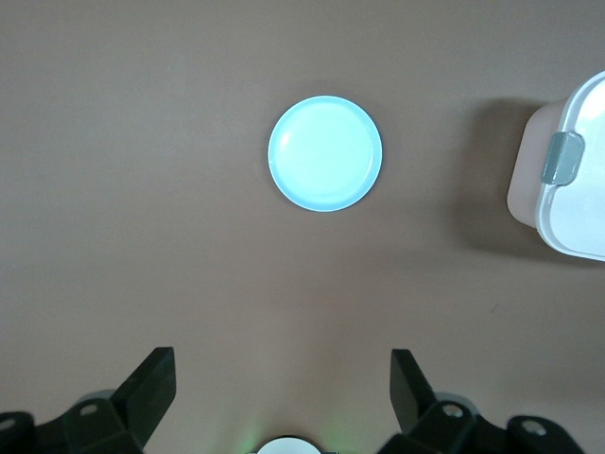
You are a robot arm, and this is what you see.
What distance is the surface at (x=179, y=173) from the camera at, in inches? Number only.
24.8
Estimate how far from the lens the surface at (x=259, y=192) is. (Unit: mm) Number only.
632
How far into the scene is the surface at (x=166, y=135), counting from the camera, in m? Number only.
0.618
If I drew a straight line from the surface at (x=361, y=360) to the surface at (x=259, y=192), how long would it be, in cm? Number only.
36.6
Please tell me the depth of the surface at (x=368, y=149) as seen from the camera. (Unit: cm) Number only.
60.4
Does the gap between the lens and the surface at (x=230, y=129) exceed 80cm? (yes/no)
no
